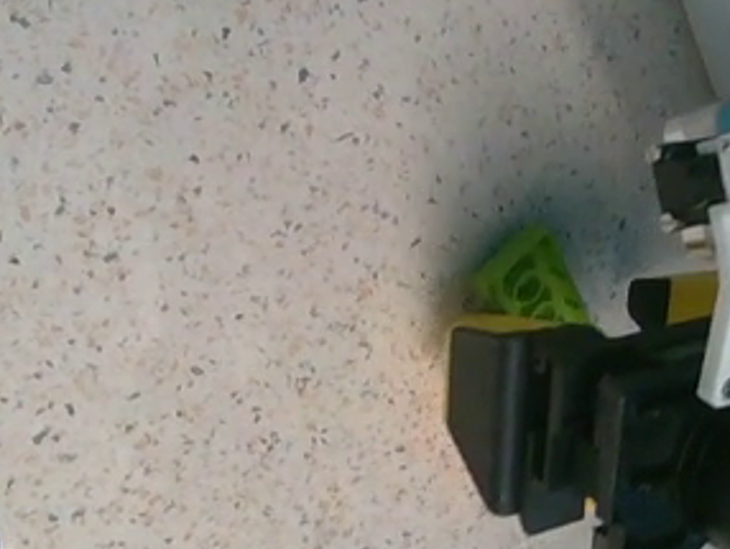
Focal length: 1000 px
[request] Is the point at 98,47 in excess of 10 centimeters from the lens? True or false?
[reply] True
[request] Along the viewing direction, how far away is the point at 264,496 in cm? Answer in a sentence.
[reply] The point at 264,496 lies at roughly 33.0 centimeters from the camera.
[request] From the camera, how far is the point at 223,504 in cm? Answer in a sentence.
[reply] The distance from the camera to the point at 223,504 is 32.2 centimeters.
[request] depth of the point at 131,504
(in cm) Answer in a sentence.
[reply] The camera is separated from the point at 131,504 by 30.3 centimeters.
